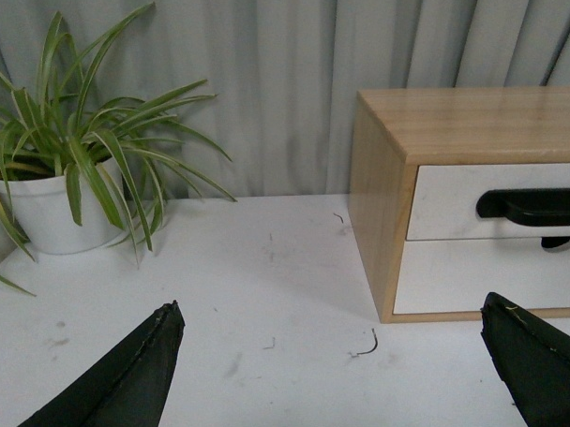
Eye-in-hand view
[INFO] point x=58, y=234 depth estimate (millimetres): 526
[INFO] point x=252, y=91 depth estimate (millimetres): 603
[INFO] point x=394, y=280 depth estimate (millimetres): 392
[INFO] point x=261, y=277 depth estimate (millimetres): 507
[INFO] point x=435, y=23 depth estimate (millimetres): 544
[INFO] point x=203, y=365 depth estimate (millimetres): 386
